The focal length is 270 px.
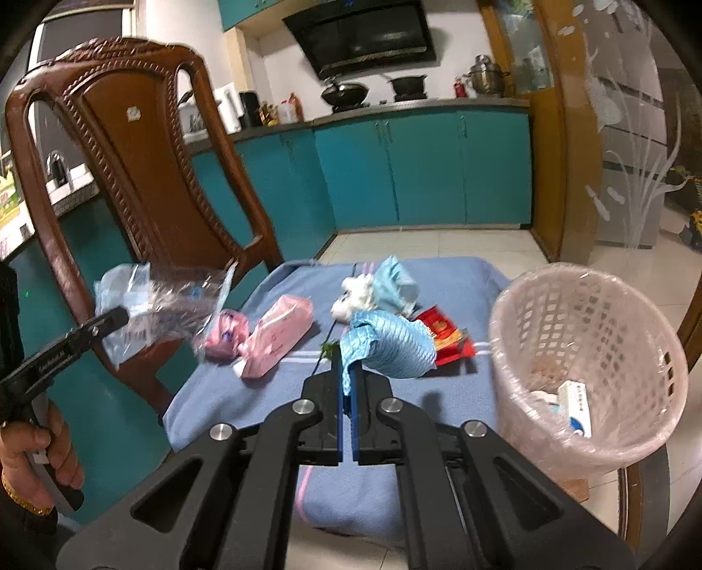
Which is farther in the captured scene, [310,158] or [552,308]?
[310,158]

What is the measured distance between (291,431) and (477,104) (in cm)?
157.0

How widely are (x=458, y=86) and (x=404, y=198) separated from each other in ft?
3.085

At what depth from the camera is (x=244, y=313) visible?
1.473 feet

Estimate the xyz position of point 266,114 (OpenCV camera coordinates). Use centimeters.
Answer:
(-55.0, -116.5, 152.0)

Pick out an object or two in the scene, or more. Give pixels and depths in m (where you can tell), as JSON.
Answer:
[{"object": "pink-lined white plastic basket", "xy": [588, 316]}, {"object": "carved wooden chair", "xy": [145, 145], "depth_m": 0.286}, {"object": "red snack wrapper", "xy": [447, 337], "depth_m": 0.286}, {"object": "crumpled light-blue face mask", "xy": [390, 346], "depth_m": 0.125}, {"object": "white wad", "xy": [351, 298], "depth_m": 0.368}]

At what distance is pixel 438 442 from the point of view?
0.061 metres

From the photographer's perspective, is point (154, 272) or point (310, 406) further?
point (154, 272)

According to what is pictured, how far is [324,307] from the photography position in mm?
434

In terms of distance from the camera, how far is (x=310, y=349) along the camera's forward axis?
357 millimetres

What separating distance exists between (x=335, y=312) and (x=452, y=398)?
0.205 m

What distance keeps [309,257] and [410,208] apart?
0.667m

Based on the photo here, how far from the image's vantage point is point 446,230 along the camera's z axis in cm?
156.4

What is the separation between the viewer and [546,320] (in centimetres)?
31.9

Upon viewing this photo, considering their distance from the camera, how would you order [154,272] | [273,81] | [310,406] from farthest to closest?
[273,81], [154,272], [310,406]

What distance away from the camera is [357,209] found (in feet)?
5.460

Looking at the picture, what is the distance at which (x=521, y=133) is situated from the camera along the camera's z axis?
1066 millimetres

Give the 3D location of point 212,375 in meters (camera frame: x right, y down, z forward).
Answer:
(-0.198, 0.133, 0.343)
